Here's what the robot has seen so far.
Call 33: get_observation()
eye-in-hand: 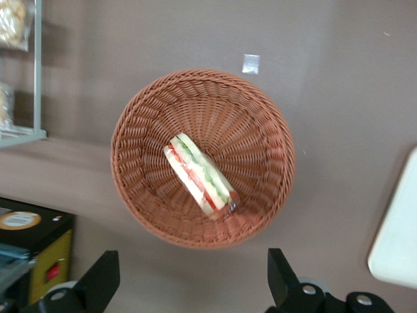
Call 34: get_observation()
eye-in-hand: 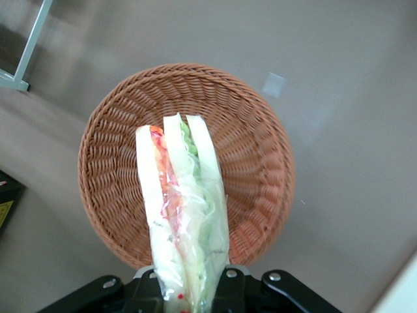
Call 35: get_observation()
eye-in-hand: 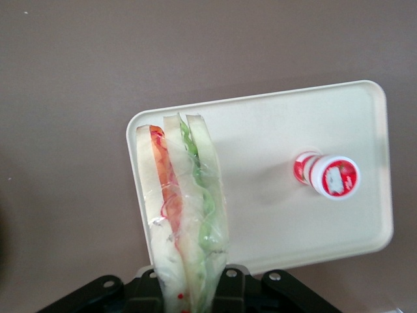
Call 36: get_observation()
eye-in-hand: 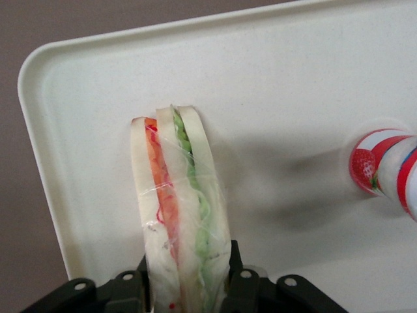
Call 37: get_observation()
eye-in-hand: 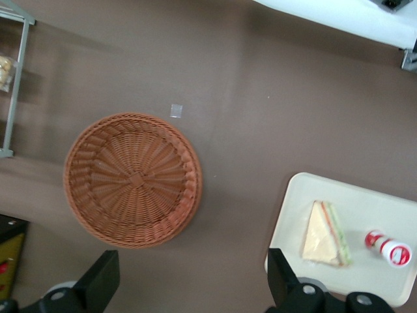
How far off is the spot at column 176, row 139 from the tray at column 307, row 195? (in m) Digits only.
0.340
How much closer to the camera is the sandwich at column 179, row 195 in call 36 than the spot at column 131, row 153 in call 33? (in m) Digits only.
0.307
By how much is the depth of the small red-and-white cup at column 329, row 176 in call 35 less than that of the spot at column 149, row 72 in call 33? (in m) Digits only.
0.136
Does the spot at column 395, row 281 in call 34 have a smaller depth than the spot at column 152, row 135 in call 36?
No
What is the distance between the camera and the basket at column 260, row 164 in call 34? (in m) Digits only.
0.364
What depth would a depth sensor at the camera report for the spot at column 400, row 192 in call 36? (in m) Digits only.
0.137
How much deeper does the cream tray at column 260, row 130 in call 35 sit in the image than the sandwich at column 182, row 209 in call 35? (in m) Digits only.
0.249
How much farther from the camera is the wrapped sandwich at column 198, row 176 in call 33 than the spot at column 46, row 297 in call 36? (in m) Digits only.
0.278
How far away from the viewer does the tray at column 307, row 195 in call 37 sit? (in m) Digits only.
0.609
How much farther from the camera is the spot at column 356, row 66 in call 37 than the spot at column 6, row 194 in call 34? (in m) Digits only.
0.201
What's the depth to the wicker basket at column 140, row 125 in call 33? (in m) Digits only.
0.422
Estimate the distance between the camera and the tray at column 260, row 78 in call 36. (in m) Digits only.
0.182
